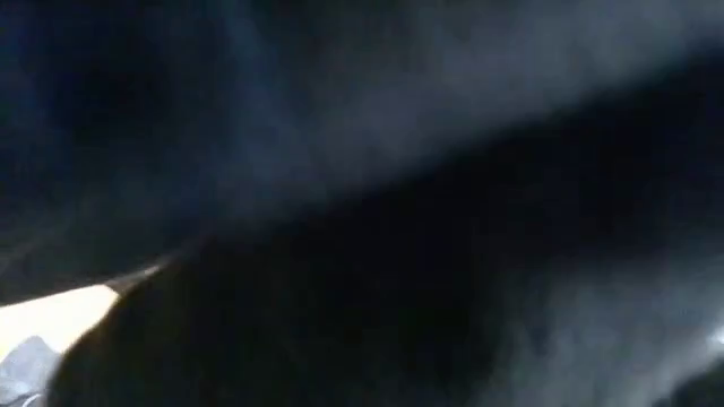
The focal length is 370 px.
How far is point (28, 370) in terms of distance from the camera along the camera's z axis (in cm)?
44.9

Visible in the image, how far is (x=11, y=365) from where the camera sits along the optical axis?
0.443m
